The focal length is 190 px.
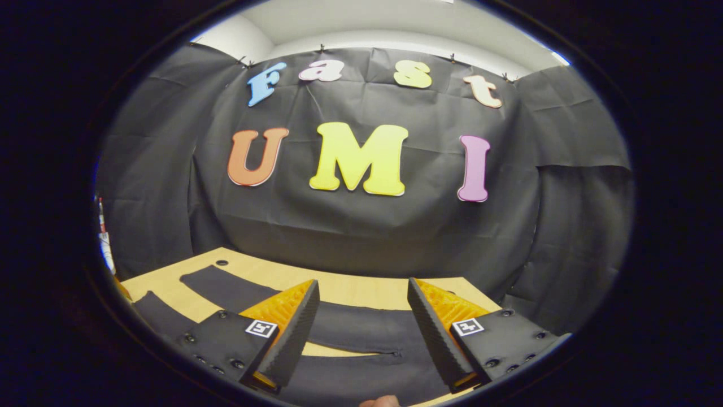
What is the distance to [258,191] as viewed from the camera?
0.669 meters

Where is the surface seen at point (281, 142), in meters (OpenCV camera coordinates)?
(-0.343, -0.313, 0.661)

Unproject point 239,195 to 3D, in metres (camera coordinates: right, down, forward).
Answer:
(-0.544, -0.063, 0.663)

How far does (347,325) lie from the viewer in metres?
0.357

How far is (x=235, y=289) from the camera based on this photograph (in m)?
0.397

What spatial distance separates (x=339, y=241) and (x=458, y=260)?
549mm

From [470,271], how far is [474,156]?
603 mm

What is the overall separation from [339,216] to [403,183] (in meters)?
0.282

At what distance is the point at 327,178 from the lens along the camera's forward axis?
0.679 m

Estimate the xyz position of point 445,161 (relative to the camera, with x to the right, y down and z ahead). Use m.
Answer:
(0.338, -0.214, 0.659)

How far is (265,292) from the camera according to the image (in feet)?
1.425

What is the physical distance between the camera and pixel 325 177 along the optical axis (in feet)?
2.227

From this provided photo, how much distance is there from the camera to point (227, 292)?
36.5 centimetres

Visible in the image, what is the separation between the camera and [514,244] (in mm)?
665

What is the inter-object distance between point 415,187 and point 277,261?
2.243 feet

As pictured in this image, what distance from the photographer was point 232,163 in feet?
2.139

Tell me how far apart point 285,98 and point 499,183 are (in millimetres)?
1094

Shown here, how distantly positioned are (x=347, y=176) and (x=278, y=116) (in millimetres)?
459
